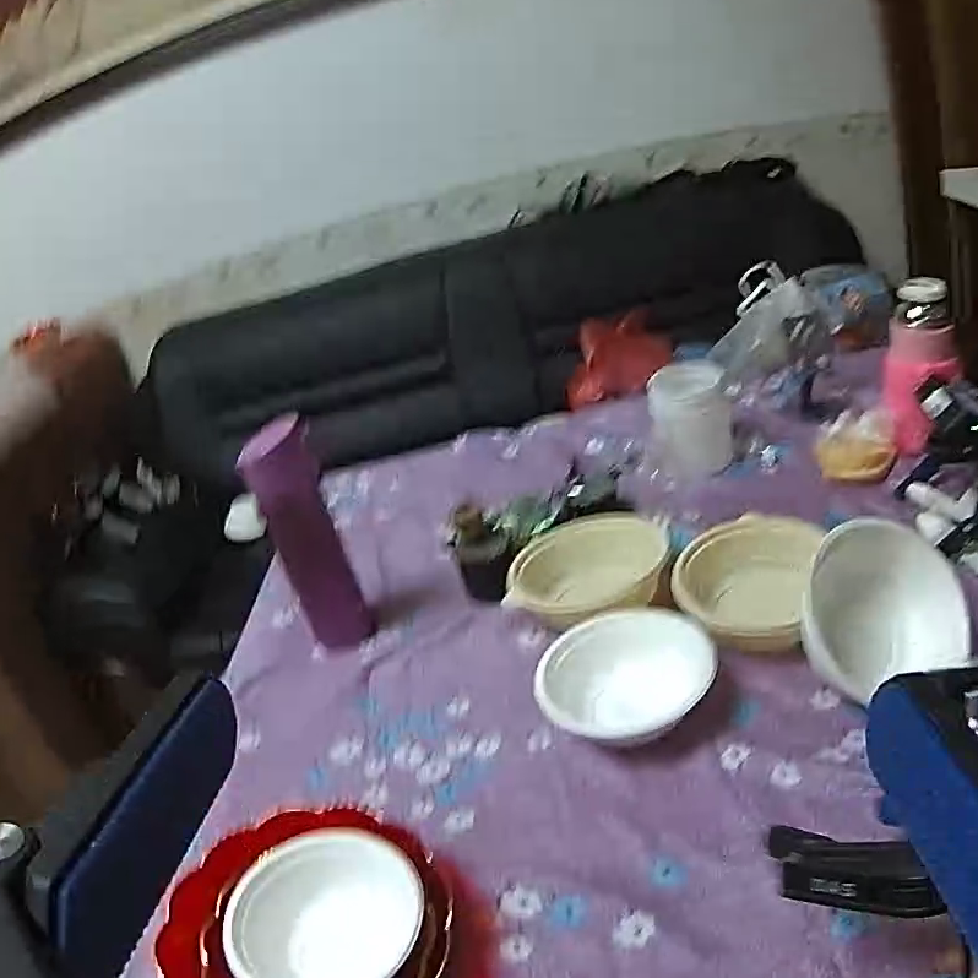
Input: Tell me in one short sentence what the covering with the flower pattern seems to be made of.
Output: It seems to be made of fabric or a similar soft sheet material.
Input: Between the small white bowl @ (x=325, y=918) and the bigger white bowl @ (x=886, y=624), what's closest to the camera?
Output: the small white bowl
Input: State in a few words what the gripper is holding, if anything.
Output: Nothing, it seems.
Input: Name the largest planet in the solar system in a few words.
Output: Jupiter
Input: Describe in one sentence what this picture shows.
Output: A gripper's blue jaws reach over a table with a purple floral cloth, holding several white and cream bowls, a purple cylinder, a pink bottle and other clutter, with a dark sofa behind.
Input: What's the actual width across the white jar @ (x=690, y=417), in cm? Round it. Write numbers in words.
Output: nine centimetres
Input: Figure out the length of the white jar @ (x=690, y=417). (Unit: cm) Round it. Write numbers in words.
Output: fourteen centimetres
